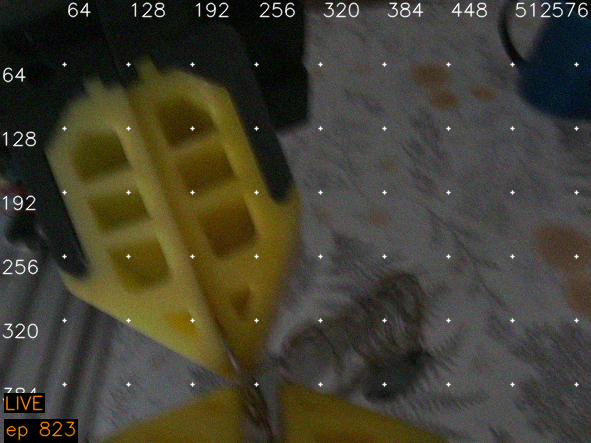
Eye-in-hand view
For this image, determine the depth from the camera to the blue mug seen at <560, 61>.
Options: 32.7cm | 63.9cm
32.7cm
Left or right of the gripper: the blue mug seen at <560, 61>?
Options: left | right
right
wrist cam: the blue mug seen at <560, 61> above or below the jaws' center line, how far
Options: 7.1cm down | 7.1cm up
7.1cm up
